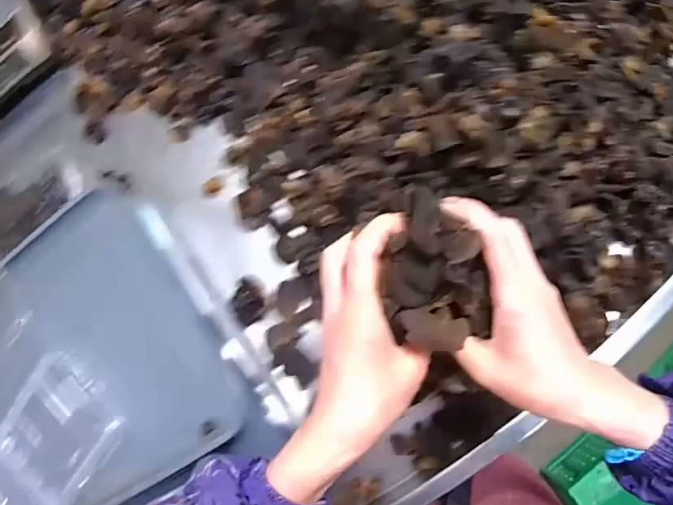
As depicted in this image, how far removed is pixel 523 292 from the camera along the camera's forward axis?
273 mm

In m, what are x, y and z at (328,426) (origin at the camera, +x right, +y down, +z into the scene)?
(-0.005, 0.099, 0.273)

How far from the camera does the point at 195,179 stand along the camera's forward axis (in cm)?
53.9

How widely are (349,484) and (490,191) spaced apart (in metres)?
0.312

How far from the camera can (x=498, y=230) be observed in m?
0.276

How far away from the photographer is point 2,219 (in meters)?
0.507

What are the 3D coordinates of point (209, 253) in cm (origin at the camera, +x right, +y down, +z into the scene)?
(-13.3, 0.2, 51.5)

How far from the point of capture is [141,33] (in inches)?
21.07

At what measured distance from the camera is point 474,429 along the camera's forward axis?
0.455 meters

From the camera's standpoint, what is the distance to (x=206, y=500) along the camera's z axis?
0.262 metres

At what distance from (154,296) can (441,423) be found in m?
0.292

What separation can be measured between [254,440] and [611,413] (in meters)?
0.274

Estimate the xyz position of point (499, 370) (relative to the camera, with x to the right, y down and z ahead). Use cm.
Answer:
(9.4, 7.0, 27.6)

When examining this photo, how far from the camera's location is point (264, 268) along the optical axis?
500mm

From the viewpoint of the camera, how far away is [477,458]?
426mm
